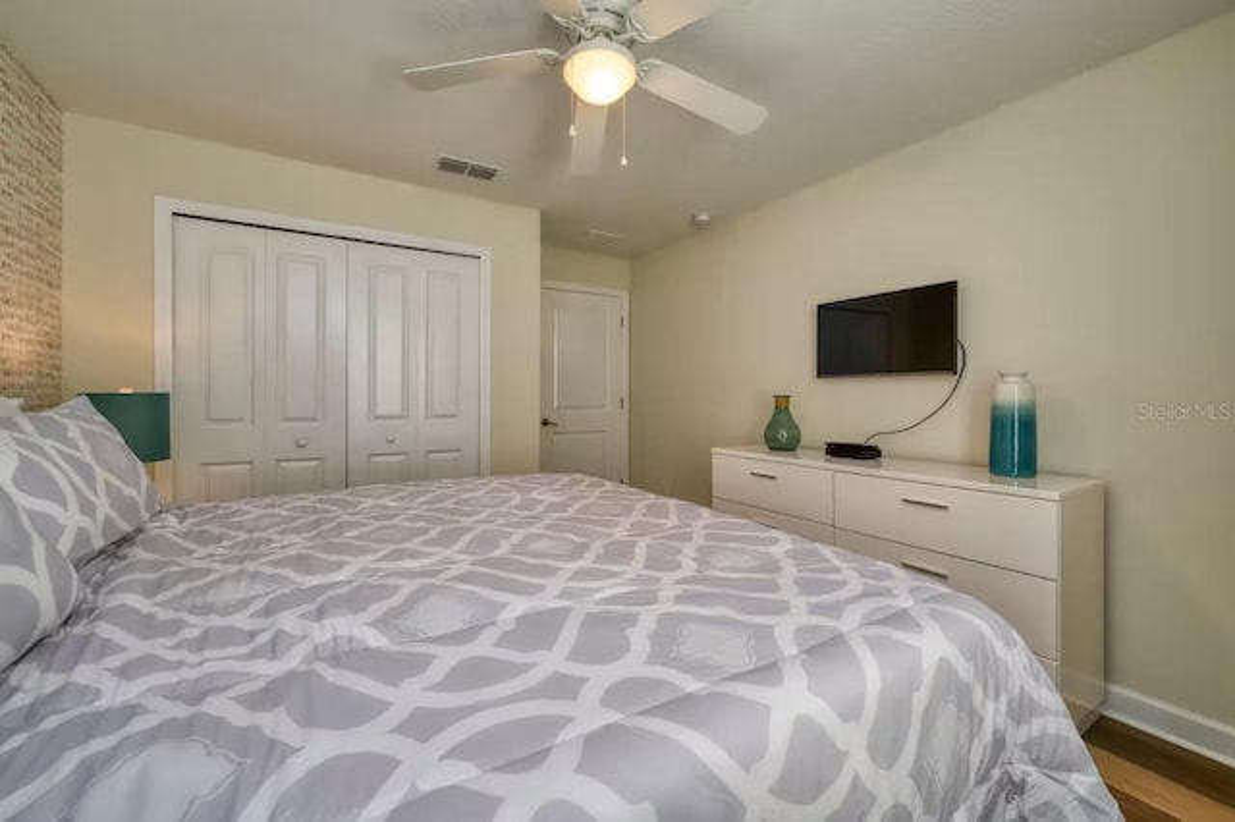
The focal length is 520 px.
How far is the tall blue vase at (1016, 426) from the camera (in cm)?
191.3
